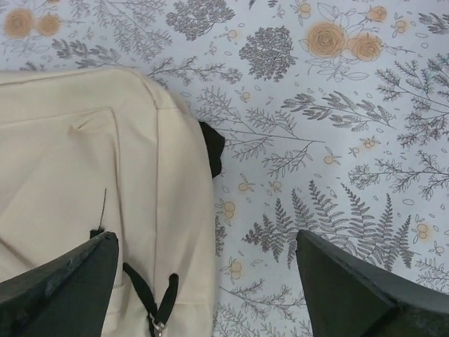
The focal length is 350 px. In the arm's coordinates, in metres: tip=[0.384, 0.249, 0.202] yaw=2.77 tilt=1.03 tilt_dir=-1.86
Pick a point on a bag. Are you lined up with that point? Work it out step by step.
Bag: at (25, 176)
Spot straight below the gripper: (237, 244)
Gap right in the picture ~ -0.176 m
Gap up in the picture ~ 0.059 m
Picture right, in the arm's axes = (cos(yaw), sin(yaw)) = (cos(2.77), sin(2.77)) = (-0.932, 0.363)
Picture up, in the arm's axes = (-sin(yaw), cos(yaw)) = (-0.363, -0.932)
Move = gap right * picture right + gap up * picture up = -0.176 * (-0.932, 0.363) + 0.059 * (-0.363, -0.932) = (0.143, -0.119) m
Target = tip + move = (0.384, 0.249) + (0.143, -0.119) = (0.527, 0.130) m
Distance to move = sqrt(0.143**2 + (-0.119)**2) = 0.186 m
Lined up (within 0.02 m)? 0.186 >= 0.02, so no
